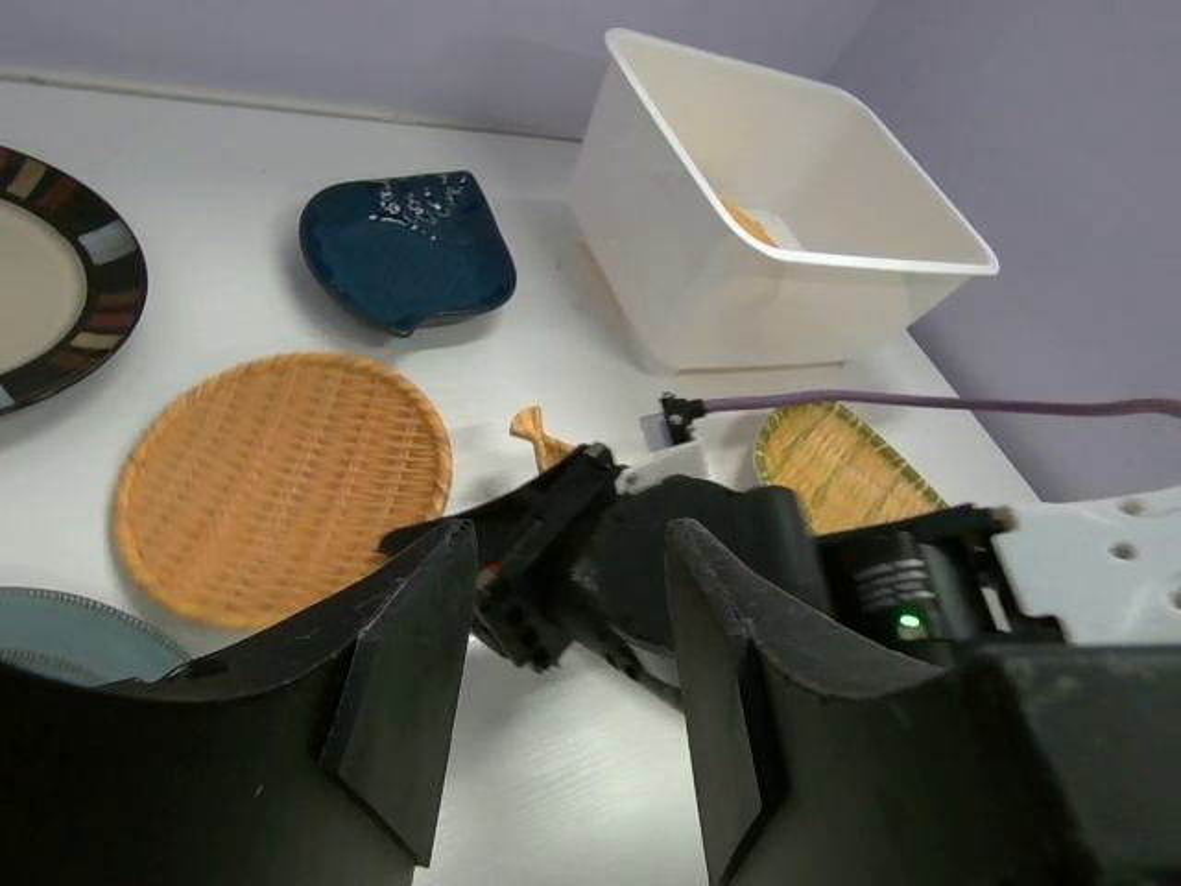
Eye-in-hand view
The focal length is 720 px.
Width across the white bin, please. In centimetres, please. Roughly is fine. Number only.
34
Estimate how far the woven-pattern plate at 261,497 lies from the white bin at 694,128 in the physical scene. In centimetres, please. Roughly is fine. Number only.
53
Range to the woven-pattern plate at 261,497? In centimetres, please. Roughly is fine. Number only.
40
